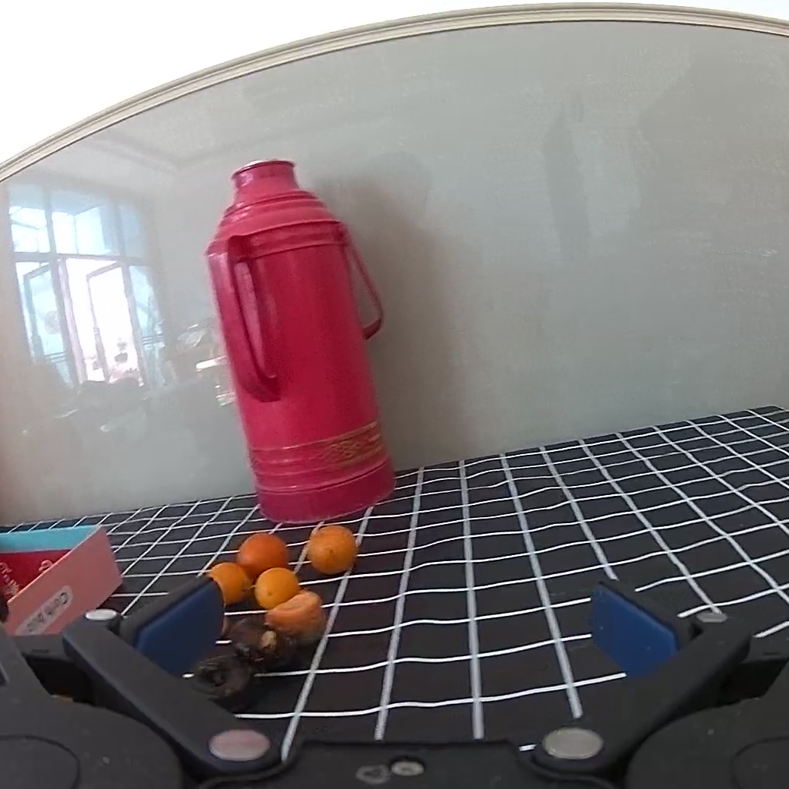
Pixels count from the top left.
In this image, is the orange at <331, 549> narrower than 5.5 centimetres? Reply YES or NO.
YES.
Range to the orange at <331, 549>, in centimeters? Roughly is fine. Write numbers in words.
Forty centimetres.
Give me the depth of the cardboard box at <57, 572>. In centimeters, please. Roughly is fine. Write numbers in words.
Thirty-six centimetres.
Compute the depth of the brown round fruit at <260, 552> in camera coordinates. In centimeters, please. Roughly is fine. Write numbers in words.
Forty-one centimetres.
